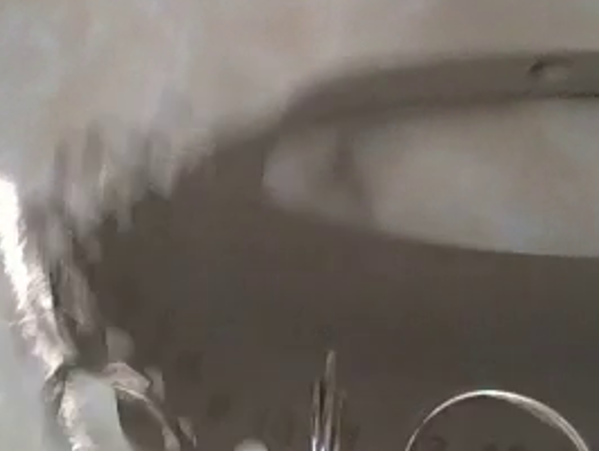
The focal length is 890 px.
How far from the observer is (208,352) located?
189 mm

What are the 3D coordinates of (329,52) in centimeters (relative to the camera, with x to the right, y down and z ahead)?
(0.7, -3.9, 19.9)

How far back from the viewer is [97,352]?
19.3 cm

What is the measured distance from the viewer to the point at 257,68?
20.0 cm

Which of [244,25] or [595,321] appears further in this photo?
[244,25]

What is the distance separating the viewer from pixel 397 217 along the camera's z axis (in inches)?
7.44

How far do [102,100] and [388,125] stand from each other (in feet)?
0.22

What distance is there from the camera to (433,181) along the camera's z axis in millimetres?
189

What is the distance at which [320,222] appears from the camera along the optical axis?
0.19 m

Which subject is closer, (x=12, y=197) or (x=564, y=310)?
(x=564, y=310)

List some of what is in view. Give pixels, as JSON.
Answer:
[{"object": "small ring", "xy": [323, 418]}]

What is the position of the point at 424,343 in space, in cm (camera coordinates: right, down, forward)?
(2.6, 2.4, 18.3)

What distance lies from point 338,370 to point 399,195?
0.04 m

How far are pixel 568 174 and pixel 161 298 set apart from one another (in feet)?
0.30

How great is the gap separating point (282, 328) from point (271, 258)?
0.01 metres

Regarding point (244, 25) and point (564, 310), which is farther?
point (244, 25)

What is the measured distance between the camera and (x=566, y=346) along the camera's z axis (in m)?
0.18

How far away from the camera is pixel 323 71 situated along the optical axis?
0.20 m
